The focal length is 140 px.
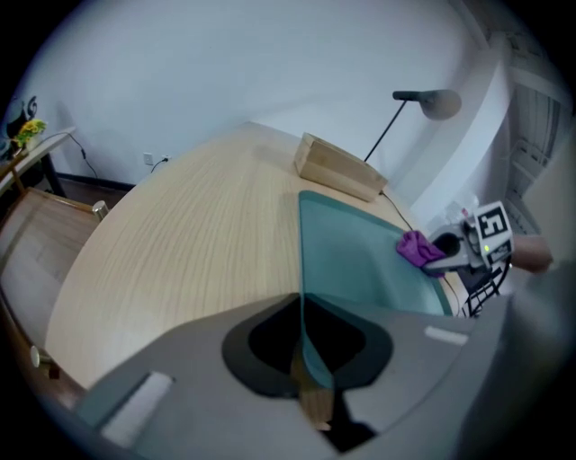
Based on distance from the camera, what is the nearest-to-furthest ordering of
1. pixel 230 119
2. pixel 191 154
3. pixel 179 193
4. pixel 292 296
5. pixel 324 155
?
pixel 292 296 < pixel 179 193 < pixel 191 154 < pixel 324 155 < pixel 230 119

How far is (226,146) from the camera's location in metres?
0.266

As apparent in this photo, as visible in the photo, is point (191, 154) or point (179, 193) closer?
point (179, 193)

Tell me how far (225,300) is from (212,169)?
19.1 cm

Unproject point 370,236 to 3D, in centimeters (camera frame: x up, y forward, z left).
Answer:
(-1.4, 21.6, -14.1)

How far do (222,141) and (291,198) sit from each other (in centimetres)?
25.3

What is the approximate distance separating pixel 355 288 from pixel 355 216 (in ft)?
0.497

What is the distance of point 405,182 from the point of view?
2.953 ft

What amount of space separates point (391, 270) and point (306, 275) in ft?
0.471

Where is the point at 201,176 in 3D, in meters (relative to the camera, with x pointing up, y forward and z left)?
(0.073, 0.163, 0.124)

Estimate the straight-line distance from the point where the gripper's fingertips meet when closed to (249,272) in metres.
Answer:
0.044

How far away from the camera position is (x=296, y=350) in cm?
9.1

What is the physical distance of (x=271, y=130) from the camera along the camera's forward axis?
60.0cm

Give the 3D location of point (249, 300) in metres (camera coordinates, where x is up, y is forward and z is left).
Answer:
(-0.053, 0.091, 0.029)

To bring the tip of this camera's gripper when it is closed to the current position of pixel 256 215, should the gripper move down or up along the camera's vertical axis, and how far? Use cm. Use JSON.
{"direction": "up", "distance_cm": 6.9}

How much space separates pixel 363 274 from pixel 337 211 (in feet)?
0.392

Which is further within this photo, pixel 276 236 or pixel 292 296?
pixel 276 236

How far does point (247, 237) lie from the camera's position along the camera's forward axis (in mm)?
128

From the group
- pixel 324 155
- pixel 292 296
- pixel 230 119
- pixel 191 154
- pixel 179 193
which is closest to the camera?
pixel 292 296

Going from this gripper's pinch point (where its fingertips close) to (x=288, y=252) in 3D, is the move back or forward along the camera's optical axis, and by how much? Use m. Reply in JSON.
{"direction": "forward", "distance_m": 0.026}

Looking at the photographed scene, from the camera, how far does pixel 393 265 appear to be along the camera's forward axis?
183mm

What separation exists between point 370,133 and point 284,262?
1.063 metres

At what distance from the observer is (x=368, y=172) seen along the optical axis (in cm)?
27.5

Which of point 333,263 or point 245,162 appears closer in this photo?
point 333,263

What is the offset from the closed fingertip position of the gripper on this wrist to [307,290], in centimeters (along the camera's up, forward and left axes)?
(-0.8, 1.6, -1.0)

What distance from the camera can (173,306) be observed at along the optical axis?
0.064 metres

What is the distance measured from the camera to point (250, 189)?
18.6 centimetres
